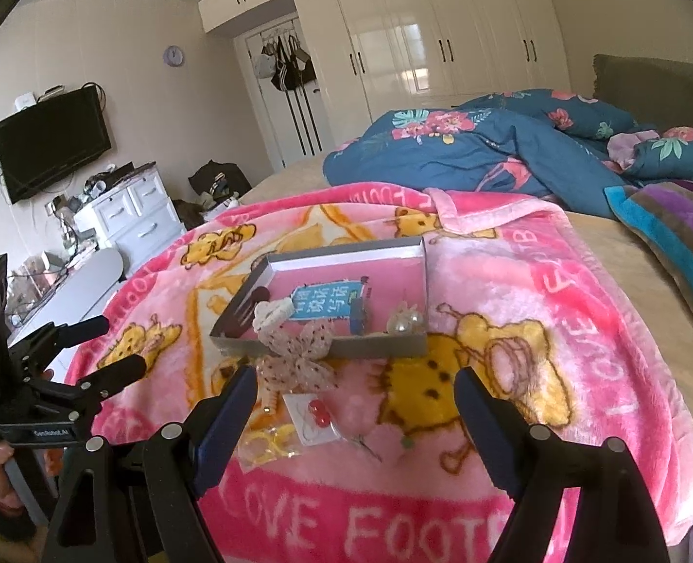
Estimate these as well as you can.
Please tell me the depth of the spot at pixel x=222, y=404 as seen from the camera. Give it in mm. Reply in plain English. It's about 88 mm away.
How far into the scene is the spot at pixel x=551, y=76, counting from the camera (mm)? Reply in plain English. Roughly 1737 mm.
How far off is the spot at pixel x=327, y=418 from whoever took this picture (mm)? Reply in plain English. 269 mm or so.
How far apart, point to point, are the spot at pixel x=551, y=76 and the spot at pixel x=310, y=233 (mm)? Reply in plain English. I'd say 2825 mm.
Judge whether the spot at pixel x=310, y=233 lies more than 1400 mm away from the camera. no
